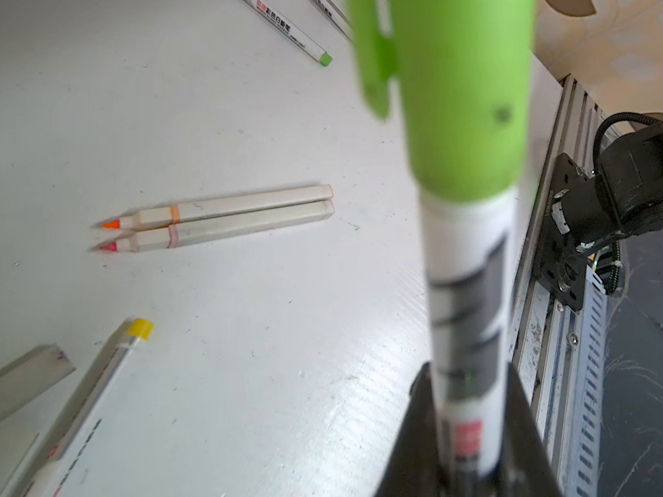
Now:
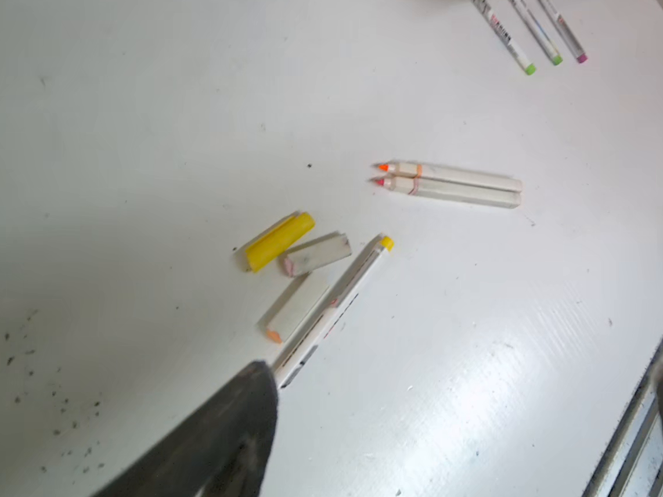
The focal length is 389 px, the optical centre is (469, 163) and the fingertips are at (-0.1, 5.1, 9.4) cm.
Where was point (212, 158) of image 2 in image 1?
out of view
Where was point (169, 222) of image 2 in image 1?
out of view
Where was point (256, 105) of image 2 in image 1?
out of view
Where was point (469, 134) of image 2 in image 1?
[250, 148]
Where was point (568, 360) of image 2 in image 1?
[423, 356]
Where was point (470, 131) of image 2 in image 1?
[251, 144]
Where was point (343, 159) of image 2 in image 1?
[31, 232]
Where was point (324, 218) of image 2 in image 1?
[6, 335]
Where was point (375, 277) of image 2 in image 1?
[129, 382]
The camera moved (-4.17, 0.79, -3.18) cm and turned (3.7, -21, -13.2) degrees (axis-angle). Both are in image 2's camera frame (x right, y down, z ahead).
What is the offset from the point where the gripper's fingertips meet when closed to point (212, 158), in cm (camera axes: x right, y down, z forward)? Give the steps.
In image 1: out of view, so can't triangulate
Depth by eye ≈ 23.7 cm
Right of the camera = (x − centre x) × depth / focal length = (212 − 469) × 23.7 / 389 = -15.7 cm
Down from the camera = (y − centre y) × depth / focal length = (158 − 163) × 23.7 / 389 = -0.3 cm
Offset = (right, down, depth) − fingertips = (-15.7, -0.3, 23.7) − (-0.1, 5.1, 9.4) = (-15.6, -5.4, 14.3) cm
Between the fingers? no
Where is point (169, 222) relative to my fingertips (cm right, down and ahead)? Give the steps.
In image 1: out of view, so can't triangulate
Depth by eye ≈ 21.7 cm
Right of the camera ≈ -16.8 cm
Down from the camera ≈ 3.1 cm
Offset = (right, down, depth) − fingertips = (-16.8, 3.1, 21.7) − (-0.1, 5.1, 9.4) = (-16.7, -2.0, 12.3) cm
Between the fingers? no
